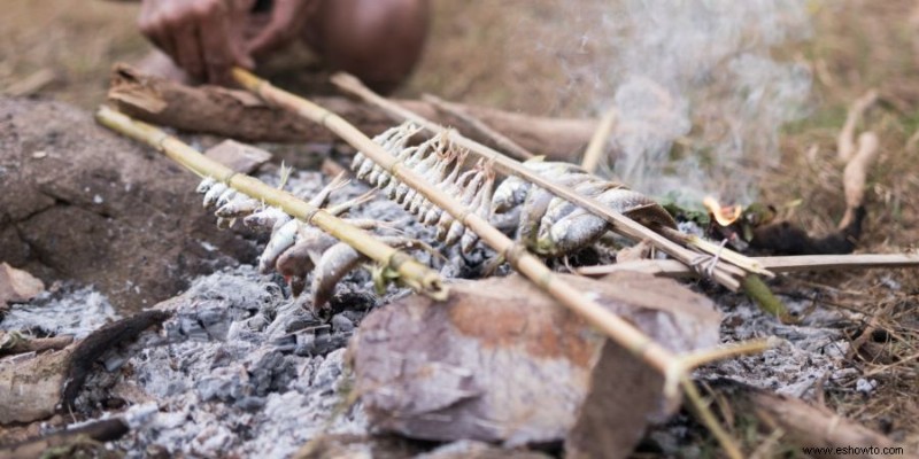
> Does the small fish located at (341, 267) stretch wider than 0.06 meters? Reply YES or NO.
NO
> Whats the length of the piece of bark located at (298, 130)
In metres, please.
0.62
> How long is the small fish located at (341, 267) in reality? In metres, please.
0.10
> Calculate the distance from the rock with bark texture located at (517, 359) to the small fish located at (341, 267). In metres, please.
0.19
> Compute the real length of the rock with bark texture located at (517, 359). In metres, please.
0.32
